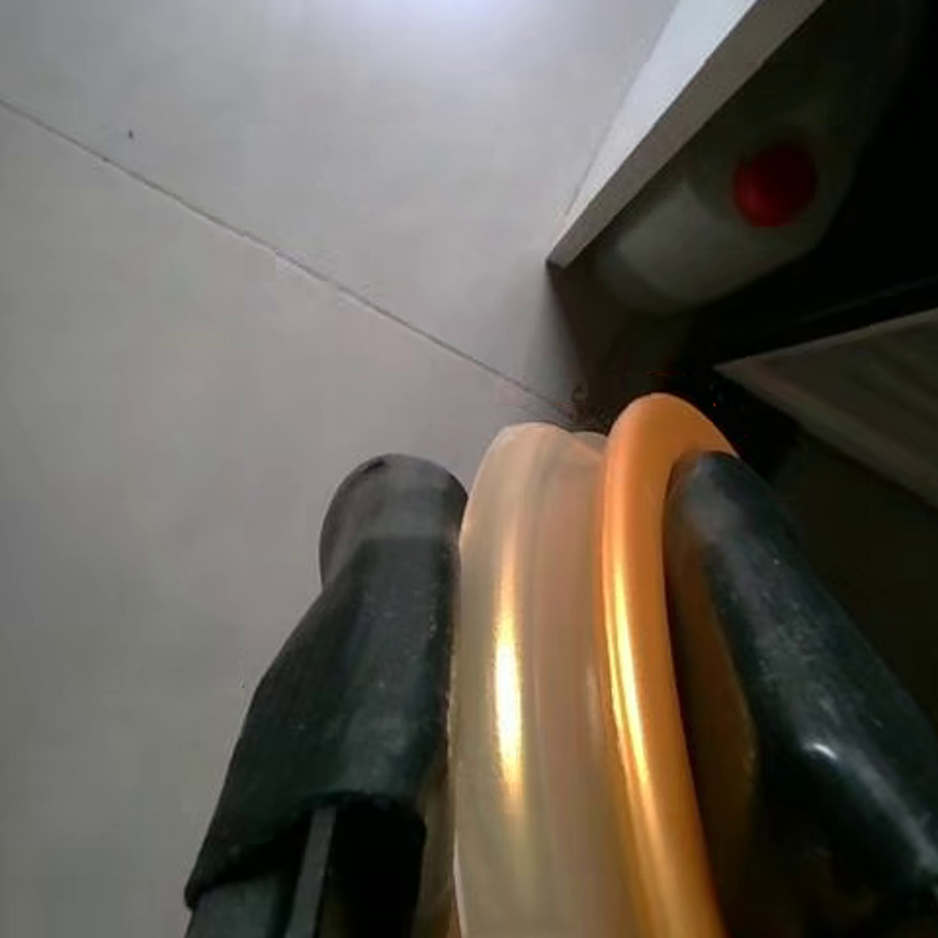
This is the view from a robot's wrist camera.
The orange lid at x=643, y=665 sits 67 mm from the camera.
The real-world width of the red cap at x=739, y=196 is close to 41 mm.
